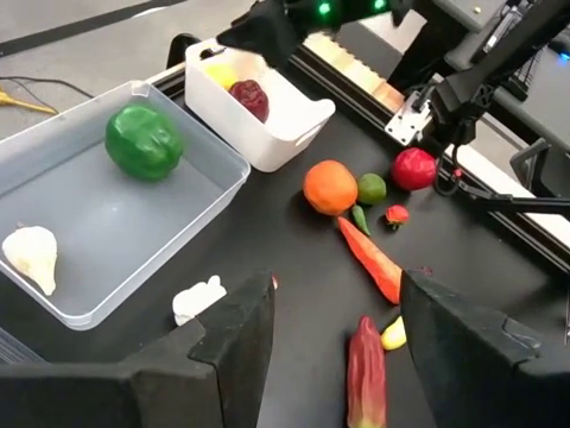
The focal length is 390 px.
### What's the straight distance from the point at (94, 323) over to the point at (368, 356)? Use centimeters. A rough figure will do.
about 28 centimeters

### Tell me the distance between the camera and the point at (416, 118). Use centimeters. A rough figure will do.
about 75 centimeters

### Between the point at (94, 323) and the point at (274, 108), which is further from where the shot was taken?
the point at (274, 108)

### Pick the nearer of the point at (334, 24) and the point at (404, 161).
the point at (334, 24)

